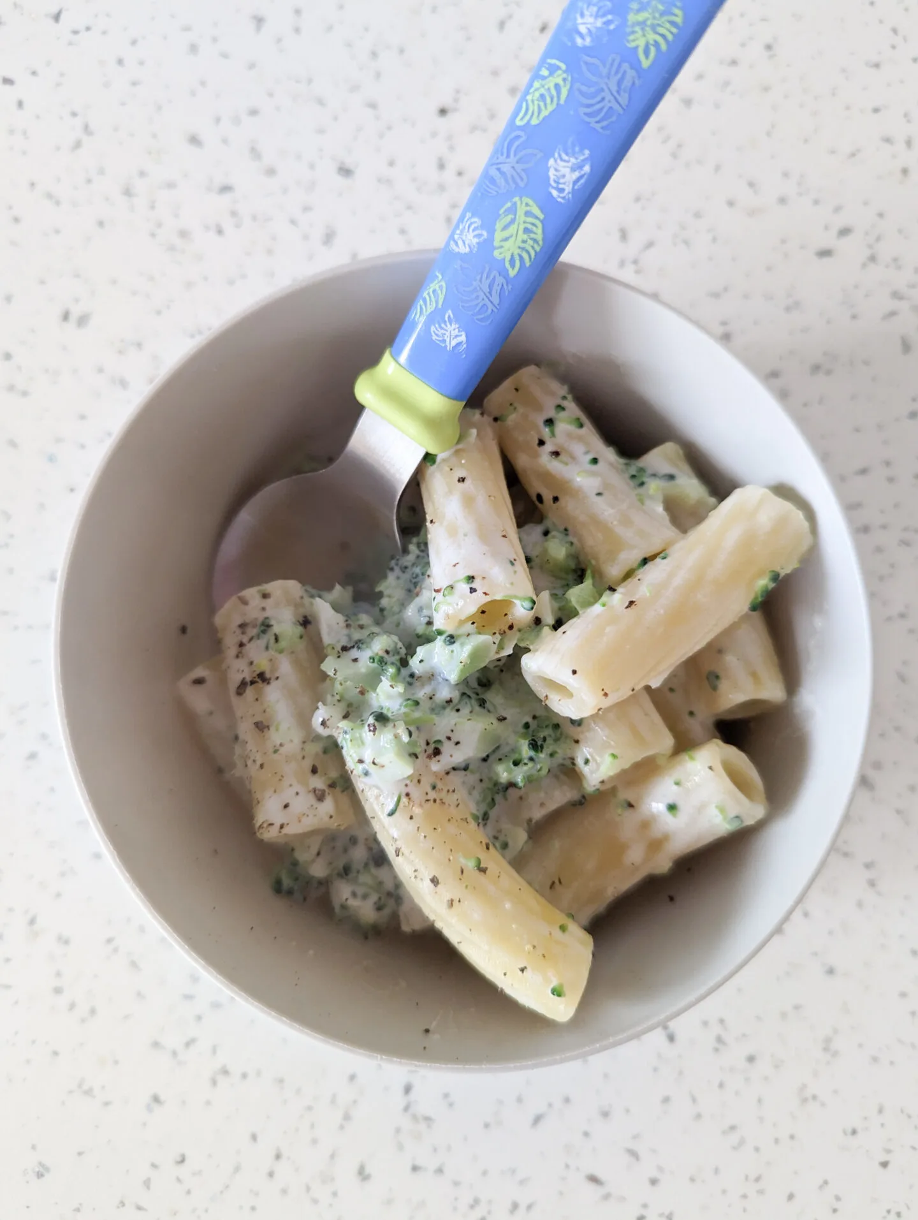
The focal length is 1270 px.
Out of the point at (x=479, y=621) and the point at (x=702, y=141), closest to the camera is the point at (x=479, y=621).
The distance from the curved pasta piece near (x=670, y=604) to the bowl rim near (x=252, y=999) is 0.08 m.
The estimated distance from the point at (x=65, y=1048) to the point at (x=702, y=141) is 0.20 m.
